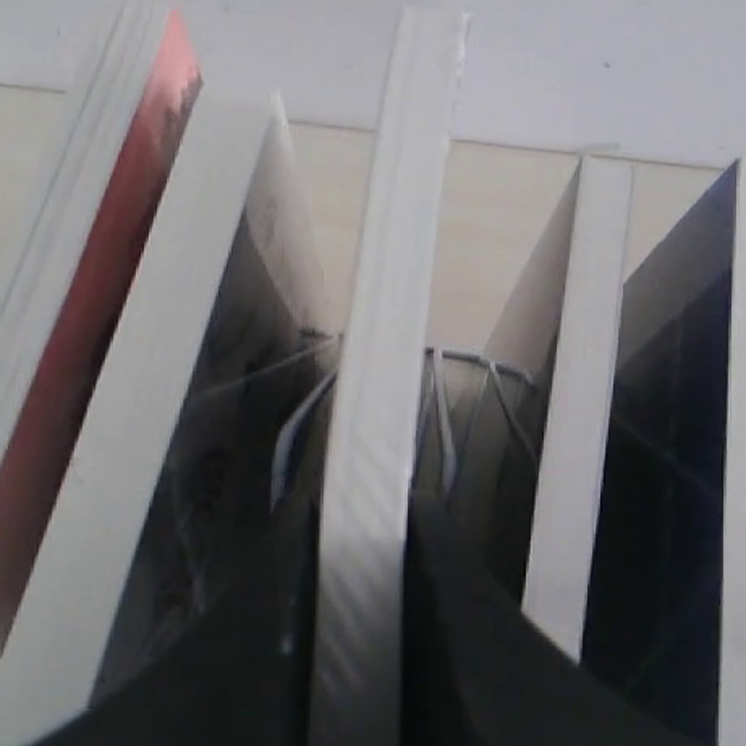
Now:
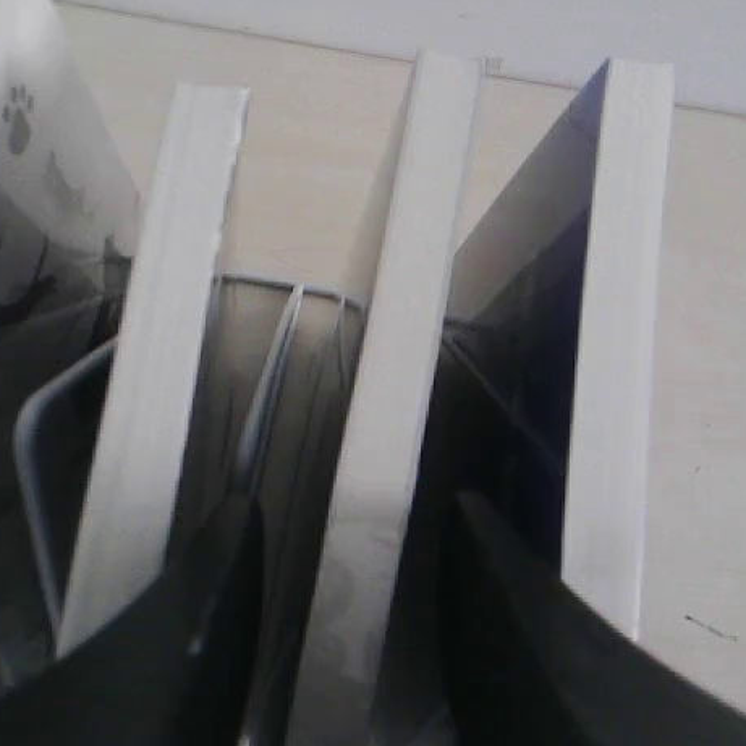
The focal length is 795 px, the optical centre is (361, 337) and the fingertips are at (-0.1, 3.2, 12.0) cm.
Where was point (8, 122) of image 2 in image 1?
[265, 224]
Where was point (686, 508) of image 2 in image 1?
out of view
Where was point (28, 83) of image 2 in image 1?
[275, 193]
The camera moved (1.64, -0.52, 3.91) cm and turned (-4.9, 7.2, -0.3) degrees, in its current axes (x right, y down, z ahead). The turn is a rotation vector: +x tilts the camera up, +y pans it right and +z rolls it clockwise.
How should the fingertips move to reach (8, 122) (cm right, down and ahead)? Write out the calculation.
In image 1: (265, 224)
Lens distortion: small
With the camera's turn undone = (265, 224) rotated by (4.9, -7.2, 0.3) degrees = (160, 149)
Disparity in x = 160 - 8 = 152 px
Pixels from centre = 160 - 361 = -201 px
Depth = (focal length × move right - pixels from centre × move ahead) / disparity = (795 × 1.64 - (-201) × 3.91) / 152 = (1303.8 - (-785.91)) / 152 = 2089.71 / 152 = 13.7 cm
Right of the camera = (x - centre x) × depth / focal length = (8 - 361) × 13.7 / 795 = -6.1 cm
Down from the camera = (y - centre y) × depth / focal length = (122 - 337) × 13.7 / 795 = -3.7 cm
Offset = (right, down, depth) - fingertips = (-6.1, -3.7, 13.7) - (-0.1, 3.2, 12.0) = (-6.0, -6.9, 1.7) cm
Between the fingers? no
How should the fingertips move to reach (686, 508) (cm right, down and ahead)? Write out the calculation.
In image 1: out of view, so can't triangulate
Depth ≈ 32.5 cm
Right of the camera = (x - centre x) × depth / focal length = (686 - 361) × 32.5 / 795 = 13.3 cm
Down from the camera = (y - centre y) × depth / focal length = (508 - 337) × 32.5 / 795 = 7.0 cm
Offset = (right, down, depth) - fingertips = (13.3, 7.0, 32.5) - (-0.1, 3.2, 12.0) = (13.4, 3.8, 20.5) cm
Between the fingers? no
